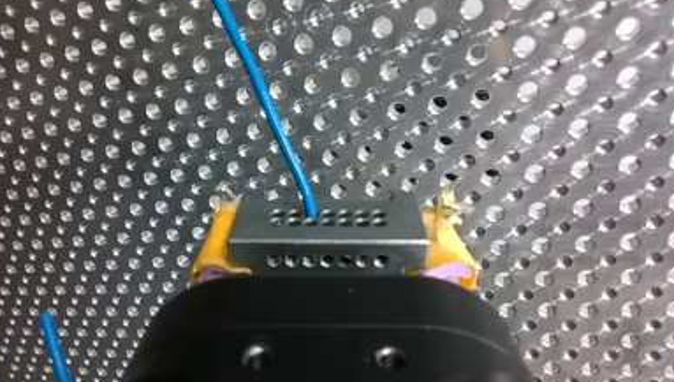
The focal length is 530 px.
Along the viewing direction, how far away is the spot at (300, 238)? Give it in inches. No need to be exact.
5
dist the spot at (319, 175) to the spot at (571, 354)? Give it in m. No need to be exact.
0.17
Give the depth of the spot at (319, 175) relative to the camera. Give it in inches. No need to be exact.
12
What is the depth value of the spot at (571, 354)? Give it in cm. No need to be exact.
29
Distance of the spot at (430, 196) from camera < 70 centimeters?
yes
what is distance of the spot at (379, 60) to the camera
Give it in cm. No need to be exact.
25
